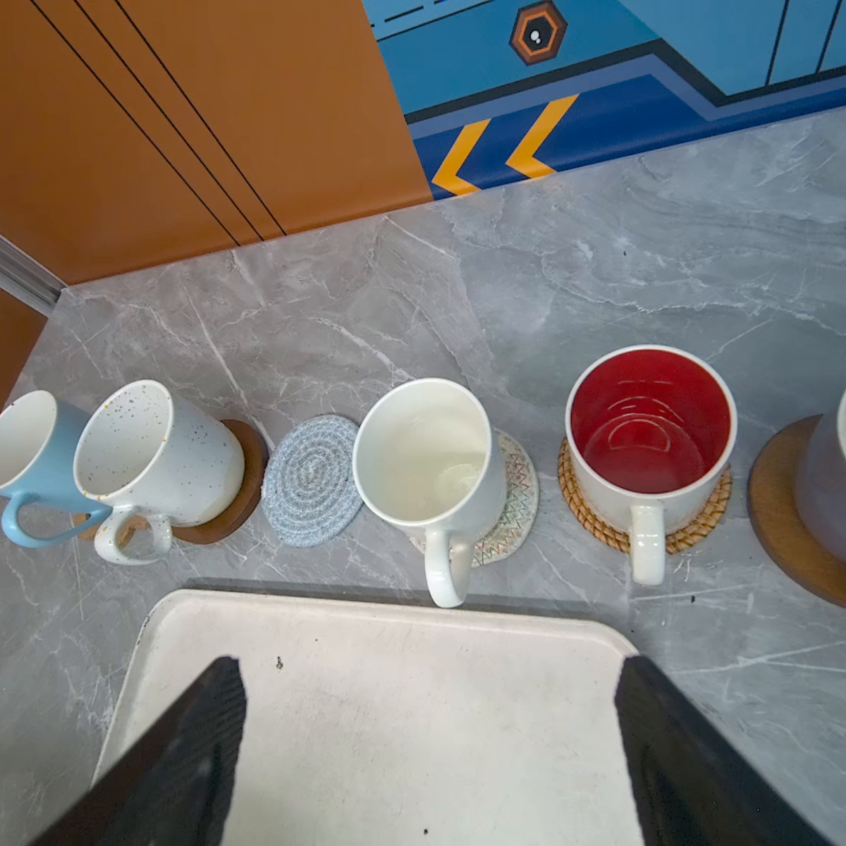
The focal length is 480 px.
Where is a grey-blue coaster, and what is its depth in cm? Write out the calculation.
Pixel: (309, 495)
Edge pixels: (307, 420), (314, 546)
Span in the image = √((314 − 307)² + (546 − 420)²) = 126 px
Physical span ≈ 10.8 cm
Depth = focal length × physical span ÷ span in the image = 480 × 10.8 ÷ 126 = 41.1 cm
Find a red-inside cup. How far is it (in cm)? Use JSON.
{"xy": [653, 403], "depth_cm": 30.6}
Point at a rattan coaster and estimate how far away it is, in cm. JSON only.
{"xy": [700, 526], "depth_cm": 29.6}
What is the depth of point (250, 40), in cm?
42.4
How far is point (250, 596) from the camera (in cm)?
36.6
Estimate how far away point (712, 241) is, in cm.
38.7
